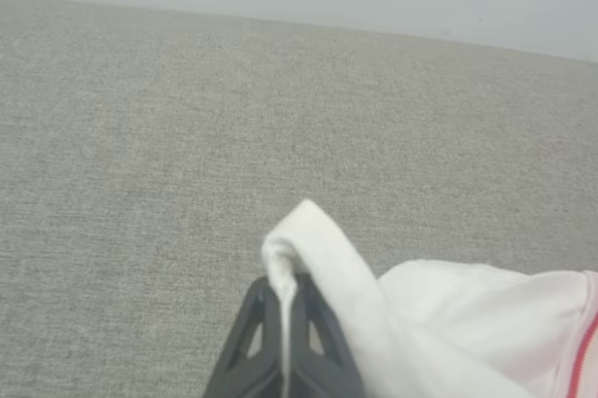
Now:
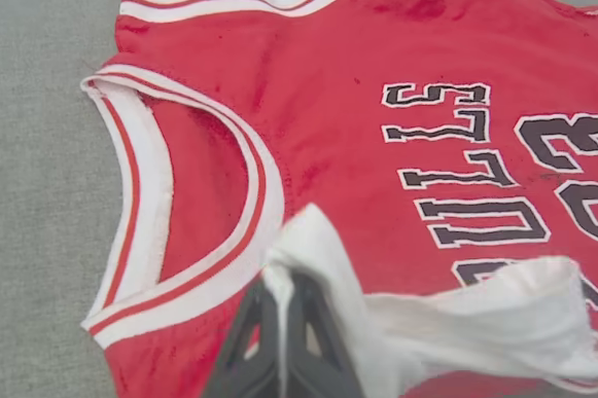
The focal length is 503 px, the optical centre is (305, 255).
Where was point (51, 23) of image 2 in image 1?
[190, 47]
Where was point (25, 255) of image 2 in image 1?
[105, 229]
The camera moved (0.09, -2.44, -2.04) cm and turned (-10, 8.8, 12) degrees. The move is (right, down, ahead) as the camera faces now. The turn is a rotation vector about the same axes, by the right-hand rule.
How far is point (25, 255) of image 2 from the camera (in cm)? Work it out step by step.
Match in image 1: (105, 229)
Lens distortion: small
With the camera's turn undone = (105, 229) rotated by (10, -8.8, -12) degrees = (-6, 190)
Disparity in y = 190 - 255 = -65 px
Pixels from centre = 190 - 255 = -65 px
Depth = (focal length * move down - pixels from centre * move ahead) / disparity = (503 * (-2.44) - (-65) * (-2.04)) / (-65) = (-1227.32 - 132.6) / (-65) = -1359.92 / (-65) = 20.9 cm
